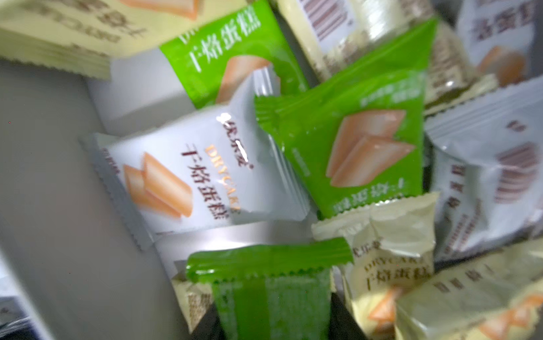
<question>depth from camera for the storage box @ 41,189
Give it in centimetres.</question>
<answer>That's 7.4 centimetres.</answer>
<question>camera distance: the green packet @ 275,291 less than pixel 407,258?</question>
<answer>yes</answer>
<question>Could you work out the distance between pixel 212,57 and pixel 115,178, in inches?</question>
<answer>My estimate is 2.4 inches.</answer>
